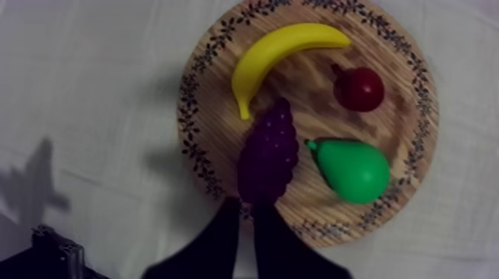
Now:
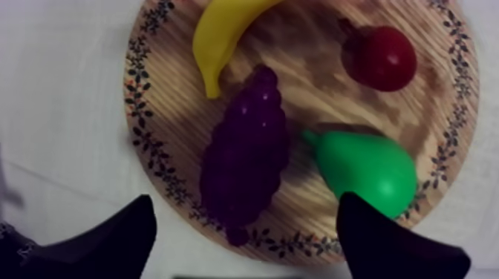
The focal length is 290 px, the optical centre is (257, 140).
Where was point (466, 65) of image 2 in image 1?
[426, 91]
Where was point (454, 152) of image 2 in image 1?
[422, 155]
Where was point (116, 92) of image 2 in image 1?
[169, 116]
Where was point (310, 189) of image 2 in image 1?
[313, 186]
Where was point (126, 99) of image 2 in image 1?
[179, 119]
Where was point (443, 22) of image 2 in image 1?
[407, 61]
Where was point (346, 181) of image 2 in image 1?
[338, 175]
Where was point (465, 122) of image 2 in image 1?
[428, 132]
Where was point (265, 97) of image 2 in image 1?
[282, 116]
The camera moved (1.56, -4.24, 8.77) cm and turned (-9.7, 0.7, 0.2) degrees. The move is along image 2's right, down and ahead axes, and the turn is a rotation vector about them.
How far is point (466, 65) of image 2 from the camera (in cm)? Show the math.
In image 1: (426, 91)
Lens distortion: too large to triangulate
Estimated depth ≈ 19.0 cm
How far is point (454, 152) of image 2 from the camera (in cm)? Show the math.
In image 1: (422, 155)
Lens distortion: too large to triangulate
Estimated depth ≈ 20.6 cm
